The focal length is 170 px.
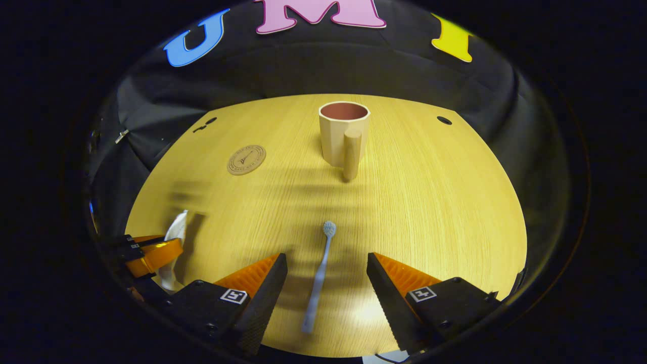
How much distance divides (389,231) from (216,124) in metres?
0.638

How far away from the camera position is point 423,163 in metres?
0.269

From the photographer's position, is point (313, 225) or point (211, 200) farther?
point (211, 200)

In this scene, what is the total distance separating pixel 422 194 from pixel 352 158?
137 mm

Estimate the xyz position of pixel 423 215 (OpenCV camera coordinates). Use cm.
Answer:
(15.0, 4.8, 20.8)

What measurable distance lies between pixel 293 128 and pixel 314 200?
230mm

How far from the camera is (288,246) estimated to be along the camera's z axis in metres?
0.199

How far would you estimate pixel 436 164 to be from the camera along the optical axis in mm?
267

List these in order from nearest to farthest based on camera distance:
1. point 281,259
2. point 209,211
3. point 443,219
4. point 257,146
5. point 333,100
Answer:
point 281,259
point 443,219
point 209,211
point 257,146
point 333,100

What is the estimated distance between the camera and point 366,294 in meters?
0.151

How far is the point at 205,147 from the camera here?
366 mm

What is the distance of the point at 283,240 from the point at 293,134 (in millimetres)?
264

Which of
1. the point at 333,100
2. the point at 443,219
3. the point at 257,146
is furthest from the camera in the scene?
the point at 333,100

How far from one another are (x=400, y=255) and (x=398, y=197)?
99 millimetres

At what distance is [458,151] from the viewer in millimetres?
285

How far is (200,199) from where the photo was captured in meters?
0.258

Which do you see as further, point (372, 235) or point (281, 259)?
point (372, 235)

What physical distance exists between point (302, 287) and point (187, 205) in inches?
11.37

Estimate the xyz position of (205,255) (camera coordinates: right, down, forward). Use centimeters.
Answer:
(-19.0, 12.4, 18.9)

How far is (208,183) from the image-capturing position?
0.282 meters

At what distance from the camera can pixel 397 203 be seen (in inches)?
8.84

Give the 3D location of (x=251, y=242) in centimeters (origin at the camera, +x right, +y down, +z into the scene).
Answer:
(-10.2, 8.9, 20.5)

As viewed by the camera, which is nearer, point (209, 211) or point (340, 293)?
point (340, 293)
